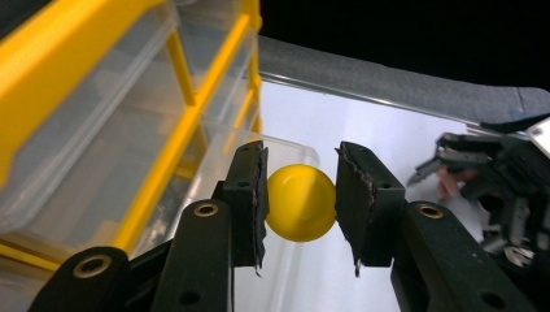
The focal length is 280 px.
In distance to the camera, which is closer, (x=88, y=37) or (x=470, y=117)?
(x=88, y=37)

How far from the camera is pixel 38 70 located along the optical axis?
7.9cm

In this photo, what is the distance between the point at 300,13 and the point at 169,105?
1257 millimetres

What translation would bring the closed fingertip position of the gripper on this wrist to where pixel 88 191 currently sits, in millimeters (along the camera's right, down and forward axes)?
(-93, 9, 12)

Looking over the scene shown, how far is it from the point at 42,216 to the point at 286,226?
0.299ft

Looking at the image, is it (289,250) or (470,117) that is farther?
(470,117)

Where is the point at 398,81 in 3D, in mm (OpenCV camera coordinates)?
(592, -351, 1322)

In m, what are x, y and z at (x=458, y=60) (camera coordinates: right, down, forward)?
(0.802, -0.413, 1.208)

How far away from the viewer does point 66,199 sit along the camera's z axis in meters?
0.11

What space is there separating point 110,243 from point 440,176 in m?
0.34

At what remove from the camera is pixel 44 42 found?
0.263 feet

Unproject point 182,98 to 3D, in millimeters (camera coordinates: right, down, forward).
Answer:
(-61, -38, 188)

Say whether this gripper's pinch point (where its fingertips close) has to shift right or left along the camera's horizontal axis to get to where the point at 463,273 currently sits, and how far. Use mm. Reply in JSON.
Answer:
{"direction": "right", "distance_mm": 23}

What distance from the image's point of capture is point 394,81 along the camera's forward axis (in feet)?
4.33

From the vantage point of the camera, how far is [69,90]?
0.292 feet

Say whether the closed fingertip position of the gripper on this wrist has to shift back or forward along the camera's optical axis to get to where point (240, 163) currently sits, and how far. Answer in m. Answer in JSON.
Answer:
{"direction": "back", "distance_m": 0.024}

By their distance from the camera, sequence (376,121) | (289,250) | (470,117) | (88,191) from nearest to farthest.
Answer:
1. (88,191)
2. (289,250)
3. (376,121)
4. (470,117)

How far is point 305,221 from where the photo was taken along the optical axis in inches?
3.77

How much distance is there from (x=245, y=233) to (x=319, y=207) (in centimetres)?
3.2

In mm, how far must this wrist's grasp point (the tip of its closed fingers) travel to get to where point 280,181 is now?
15

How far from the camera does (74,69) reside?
0.295ft

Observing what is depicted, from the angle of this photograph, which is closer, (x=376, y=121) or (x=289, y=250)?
(x=289, y=250)

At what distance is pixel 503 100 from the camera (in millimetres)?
1307

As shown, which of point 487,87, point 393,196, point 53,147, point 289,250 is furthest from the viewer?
point 487,87

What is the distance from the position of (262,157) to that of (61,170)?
68 millimetres

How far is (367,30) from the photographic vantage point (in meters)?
1.22

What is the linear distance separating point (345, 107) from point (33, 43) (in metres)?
0.46
